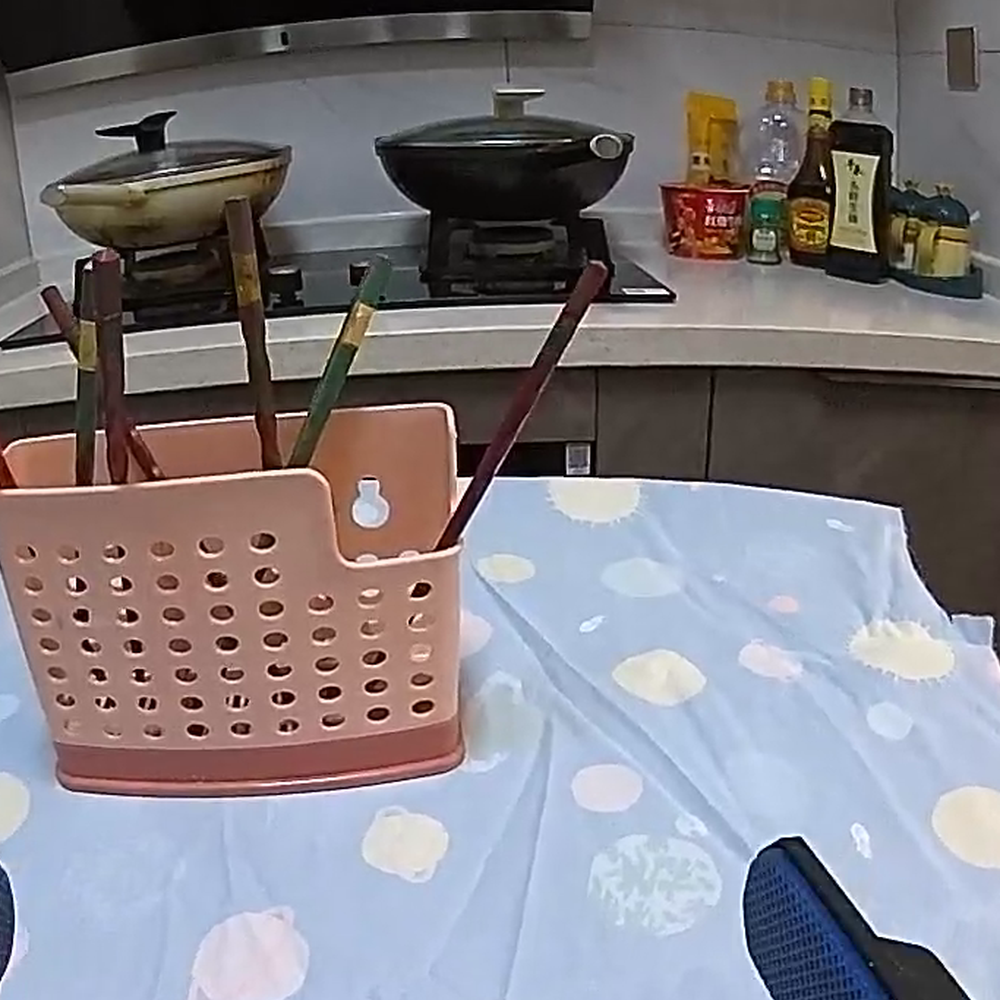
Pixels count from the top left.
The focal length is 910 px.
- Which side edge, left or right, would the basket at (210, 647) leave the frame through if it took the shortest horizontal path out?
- left
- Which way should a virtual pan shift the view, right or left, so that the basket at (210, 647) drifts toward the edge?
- right
